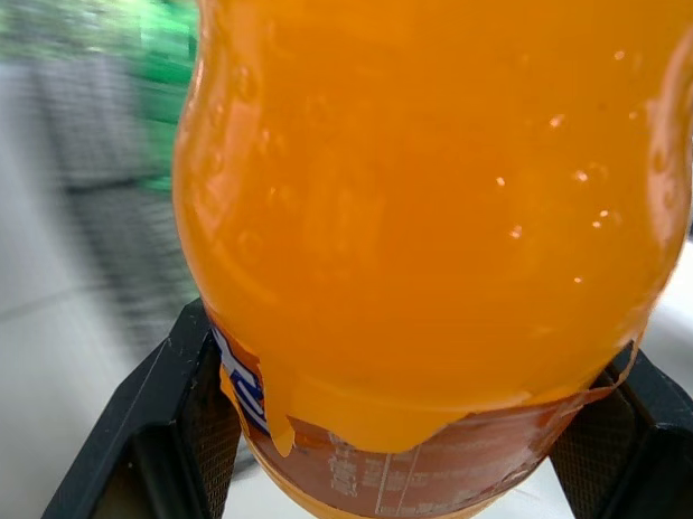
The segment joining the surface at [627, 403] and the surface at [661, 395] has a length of 0.5 cm.
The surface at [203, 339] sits 7.0 cm from the camera.
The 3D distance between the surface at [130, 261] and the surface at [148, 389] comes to 26.8 cm.
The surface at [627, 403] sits 6.3 cm from the camera.
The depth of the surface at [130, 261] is 30.1 cm.
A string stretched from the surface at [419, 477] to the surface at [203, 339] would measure 3.8 cm.
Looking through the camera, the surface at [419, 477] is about 6.0 cm away.
